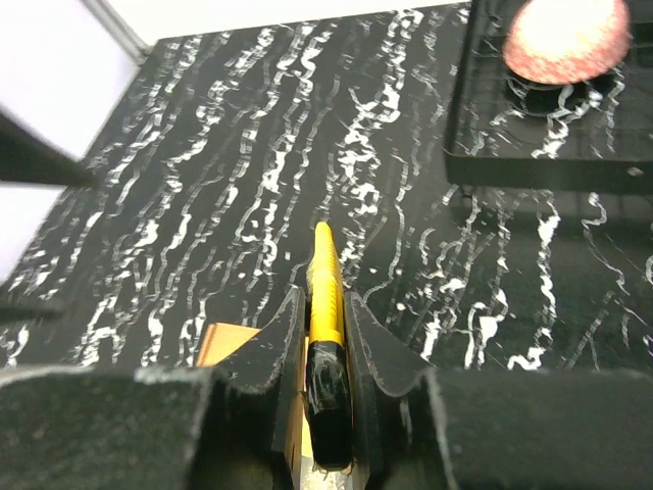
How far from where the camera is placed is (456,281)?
14.92 inches

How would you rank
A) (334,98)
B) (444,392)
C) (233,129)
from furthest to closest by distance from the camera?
(233,129)
(334,98)
(444,392)

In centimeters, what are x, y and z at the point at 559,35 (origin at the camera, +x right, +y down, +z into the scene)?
(22.3, -20.8, 38.4)

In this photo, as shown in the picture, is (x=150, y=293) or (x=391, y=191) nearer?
(x=391, y=191)

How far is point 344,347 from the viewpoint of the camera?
11.2 cm

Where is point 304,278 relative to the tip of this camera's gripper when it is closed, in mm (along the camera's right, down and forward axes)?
(-26, 12, 286)

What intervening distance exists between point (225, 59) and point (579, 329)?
648 millimetres

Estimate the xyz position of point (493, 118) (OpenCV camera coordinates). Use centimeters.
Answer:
(18.3, -14.6, 44.6)

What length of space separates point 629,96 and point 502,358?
0.303m

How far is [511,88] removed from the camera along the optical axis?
0.456 m

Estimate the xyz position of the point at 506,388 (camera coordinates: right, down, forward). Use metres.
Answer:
(0.015, 0.011, 0.033)

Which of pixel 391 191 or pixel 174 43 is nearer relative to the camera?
pixel 391 191

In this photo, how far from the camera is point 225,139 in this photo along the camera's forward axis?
0.582 m

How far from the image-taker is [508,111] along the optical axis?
17.47 inches

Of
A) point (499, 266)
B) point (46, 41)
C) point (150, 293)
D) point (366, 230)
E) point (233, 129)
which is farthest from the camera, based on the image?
point (46, 41)

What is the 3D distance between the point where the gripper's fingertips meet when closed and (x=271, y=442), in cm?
9.3

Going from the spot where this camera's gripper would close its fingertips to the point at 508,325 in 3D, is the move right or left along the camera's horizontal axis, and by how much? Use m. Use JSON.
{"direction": "right", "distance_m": 0.157}

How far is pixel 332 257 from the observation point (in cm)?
16.4

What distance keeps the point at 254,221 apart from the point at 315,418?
41.4cm

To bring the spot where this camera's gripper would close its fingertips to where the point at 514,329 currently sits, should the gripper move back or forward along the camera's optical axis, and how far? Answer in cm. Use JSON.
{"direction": "forward", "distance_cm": 19.4}

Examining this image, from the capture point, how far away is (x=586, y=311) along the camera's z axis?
0.331 meters

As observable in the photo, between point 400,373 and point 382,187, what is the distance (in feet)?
1.288

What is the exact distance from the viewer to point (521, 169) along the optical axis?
1.145 feet

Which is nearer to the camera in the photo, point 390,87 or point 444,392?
point 444,392

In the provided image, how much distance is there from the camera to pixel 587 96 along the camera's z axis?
42.0 centimetres

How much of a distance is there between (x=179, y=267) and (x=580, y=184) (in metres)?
0.444

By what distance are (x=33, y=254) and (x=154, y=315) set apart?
0.952 ft
